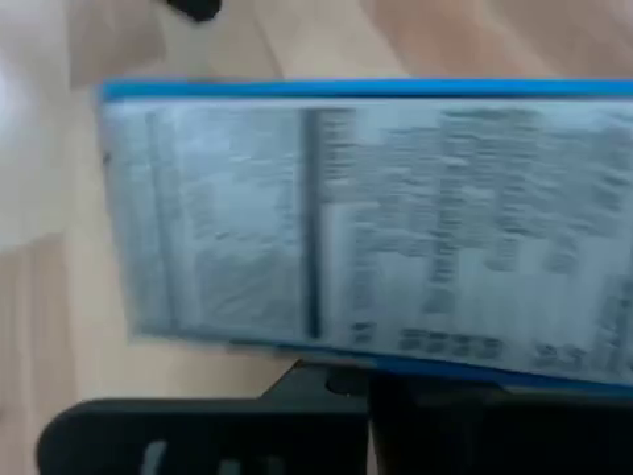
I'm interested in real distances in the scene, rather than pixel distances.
Between pixel (553, 46) and pixel (3, 248), how far is it?

0.217m

I want to know how far pixel (553, 46) is from the camera.

0.160m

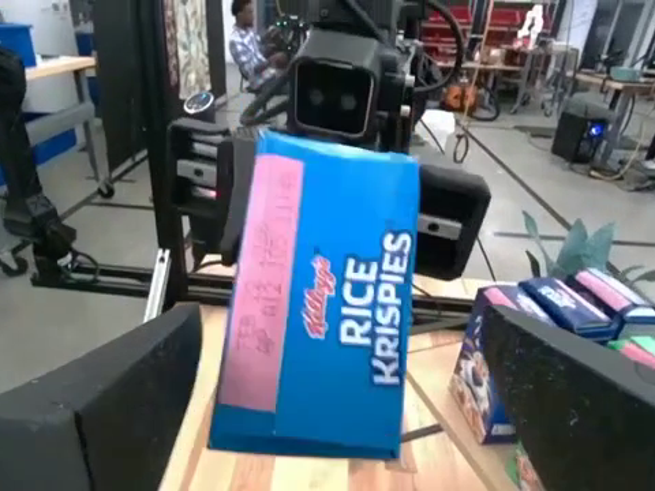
Between pixel (296, 101) and pixel (605, 96), how far is it?

5.784m

I want to know how far pixel (564, 119) is from the camera.

4.677m

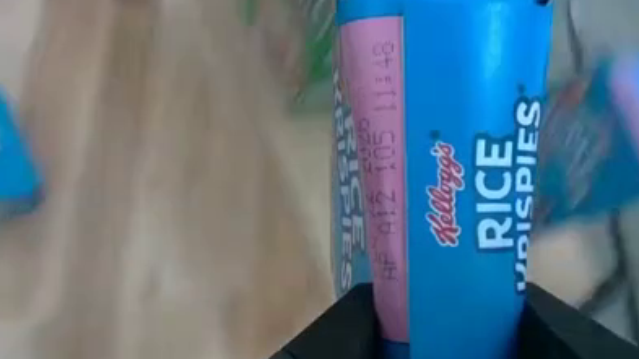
Between pixel (556, 247) and pixel (330, 93), how far is it?

0.197m

I want to know how far pixel (352, 320) is from the camera.

0.084m

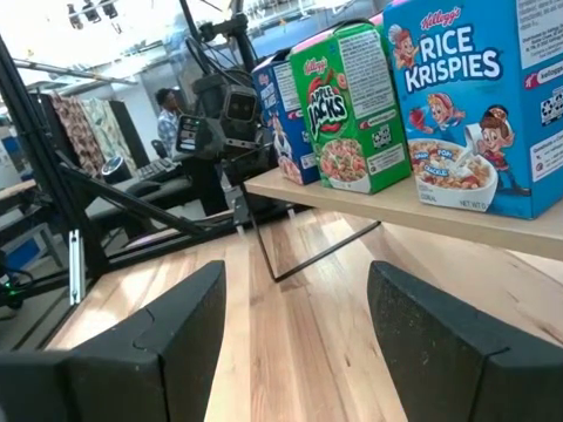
Between pixel (142, 60) and pixel (264, 182), how far is it?

4.599m

I want to know how far pixel (264, 182) is from the camera.

0.484m

